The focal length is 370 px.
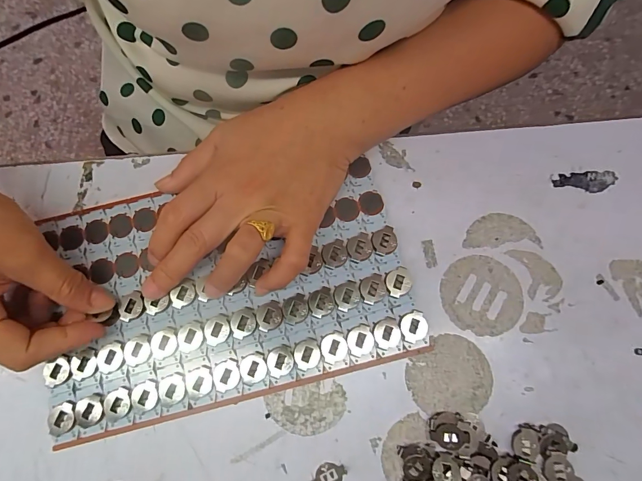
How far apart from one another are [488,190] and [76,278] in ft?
0.952

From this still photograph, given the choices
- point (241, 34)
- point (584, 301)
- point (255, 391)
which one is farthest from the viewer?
point (584, 301)

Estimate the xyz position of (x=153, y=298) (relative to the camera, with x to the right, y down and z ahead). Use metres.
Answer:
(-0.115, 0.040, 0.245)

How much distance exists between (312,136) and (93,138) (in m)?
1.140

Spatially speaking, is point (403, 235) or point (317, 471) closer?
point (317, 471)

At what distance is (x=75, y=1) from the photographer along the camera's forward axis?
46.79 inches

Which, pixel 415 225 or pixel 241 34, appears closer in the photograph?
pixel 241 34

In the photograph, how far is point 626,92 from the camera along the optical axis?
4.058 feet

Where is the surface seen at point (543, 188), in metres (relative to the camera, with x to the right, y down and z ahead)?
(0.161, -0.038, 0.294)

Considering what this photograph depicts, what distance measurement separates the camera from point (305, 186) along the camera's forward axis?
0.800 ft

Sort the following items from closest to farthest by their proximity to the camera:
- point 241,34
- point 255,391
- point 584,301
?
1. point 241,34
2. point 255,391
3. point 584,301

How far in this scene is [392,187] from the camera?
284 mm

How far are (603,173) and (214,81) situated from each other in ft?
0.965

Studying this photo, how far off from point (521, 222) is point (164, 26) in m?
0.271

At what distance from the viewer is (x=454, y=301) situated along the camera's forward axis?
267mm

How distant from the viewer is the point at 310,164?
0.244 meters

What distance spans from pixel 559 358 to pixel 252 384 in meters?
0.200

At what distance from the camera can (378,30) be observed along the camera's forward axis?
226 millimetres

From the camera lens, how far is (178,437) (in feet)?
0.762

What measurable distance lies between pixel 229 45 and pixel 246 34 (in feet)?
0.049

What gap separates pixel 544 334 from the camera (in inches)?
10.42

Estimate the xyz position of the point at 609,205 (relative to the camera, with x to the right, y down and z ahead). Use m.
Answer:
(0.203, -0.025, 0.290)

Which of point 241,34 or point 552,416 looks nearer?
point 241,34
